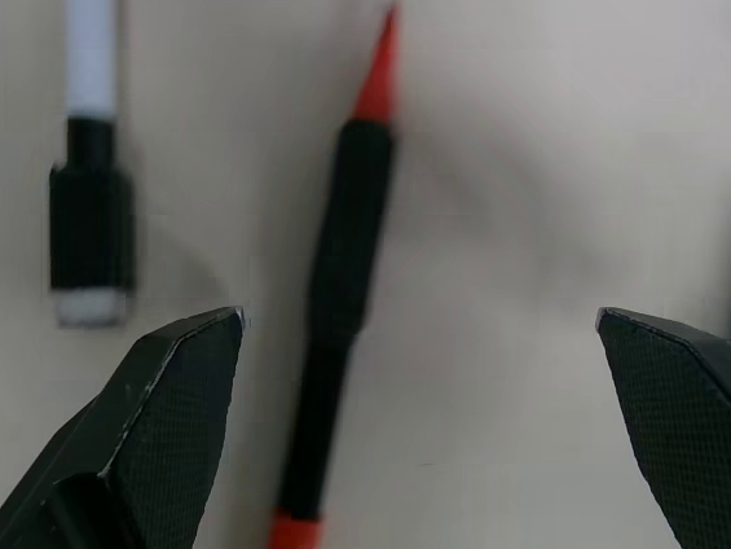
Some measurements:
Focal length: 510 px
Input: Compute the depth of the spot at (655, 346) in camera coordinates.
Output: 8.1 centimeters.
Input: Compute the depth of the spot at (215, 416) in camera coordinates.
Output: 8.5 centimeters.
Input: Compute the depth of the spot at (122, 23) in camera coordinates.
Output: 10.6 centimeters.
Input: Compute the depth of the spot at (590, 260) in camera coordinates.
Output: 12.4 centimeters.
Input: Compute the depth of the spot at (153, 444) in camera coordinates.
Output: 6.4 centimeters.
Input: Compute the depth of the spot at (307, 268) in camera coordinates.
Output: 11.2 centimeters.
